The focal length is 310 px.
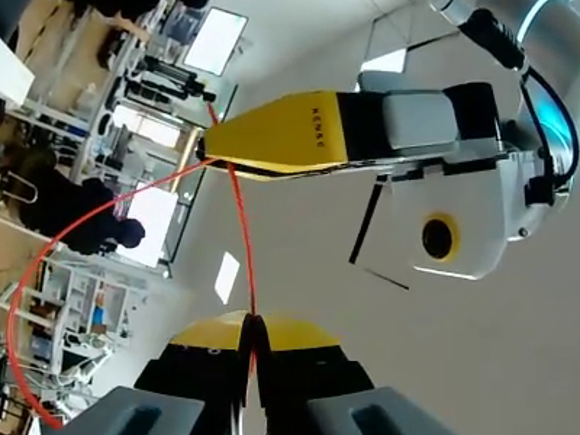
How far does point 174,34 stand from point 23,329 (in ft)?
14.161

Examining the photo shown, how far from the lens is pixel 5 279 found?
2045 mm

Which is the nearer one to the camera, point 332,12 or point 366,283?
point 366,283

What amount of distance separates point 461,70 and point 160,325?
208.82 inches

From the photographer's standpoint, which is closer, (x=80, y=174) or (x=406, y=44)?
(x=80, y=174)

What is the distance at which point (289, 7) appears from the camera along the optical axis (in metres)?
2.883

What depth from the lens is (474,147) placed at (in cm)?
12.1

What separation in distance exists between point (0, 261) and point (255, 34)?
13.804 feet

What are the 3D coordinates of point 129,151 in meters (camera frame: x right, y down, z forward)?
(-1.825, -0.729, 3.094)

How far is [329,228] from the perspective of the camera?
98.98 inches

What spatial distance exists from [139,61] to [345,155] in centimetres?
224.9

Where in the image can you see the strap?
(242, 218)

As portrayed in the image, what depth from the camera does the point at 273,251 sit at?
321.0cm

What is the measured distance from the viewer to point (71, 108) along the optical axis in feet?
9.125

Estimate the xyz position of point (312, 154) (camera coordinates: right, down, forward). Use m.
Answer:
(0.008, -0.021, 0.102)

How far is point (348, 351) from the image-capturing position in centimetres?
189.5

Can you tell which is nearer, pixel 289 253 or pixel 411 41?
pixel 411 41

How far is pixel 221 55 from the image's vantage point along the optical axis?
220.3 cm
